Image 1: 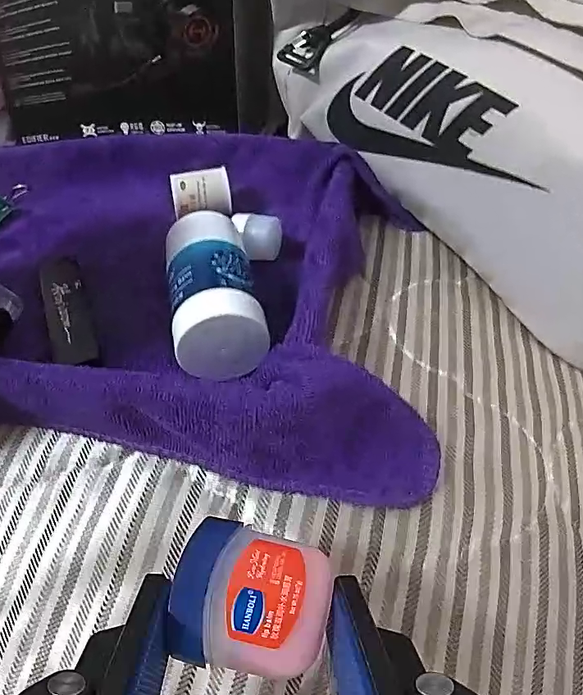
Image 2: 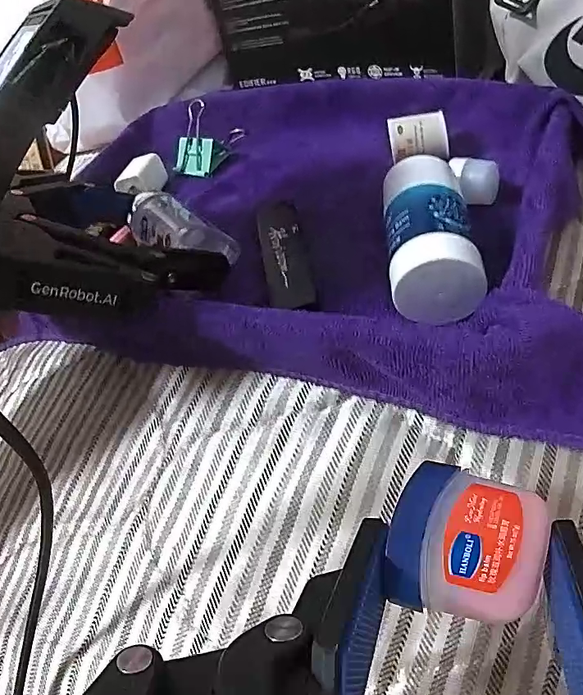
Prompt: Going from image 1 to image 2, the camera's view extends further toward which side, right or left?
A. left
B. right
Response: A

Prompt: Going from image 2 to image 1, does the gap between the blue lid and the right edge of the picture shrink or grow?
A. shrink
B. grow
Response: B

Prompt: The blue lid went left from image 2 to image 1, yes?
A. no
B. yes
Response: B

